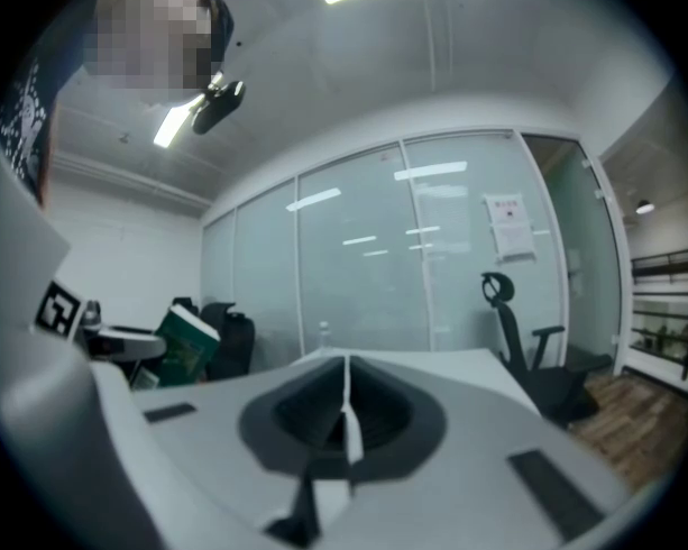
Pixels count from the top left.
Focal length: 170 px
Between the point at 339,161 and the point at 432,276, the lens is nearest to the point at 432,276.
Looking through the camera, the point at 195,219 is about 8.3 ft away.
In this image, the depth of the point at 416,172 is roughly 3.8 ft.
From the viewpoint of this photo, the point at 208,231 is 7.9 ft away.
Measured from the camera, the point at 276,179 is 5.9 ft away.
Judging by eye, the point at 398,281 is 3.9 ft from the camera.
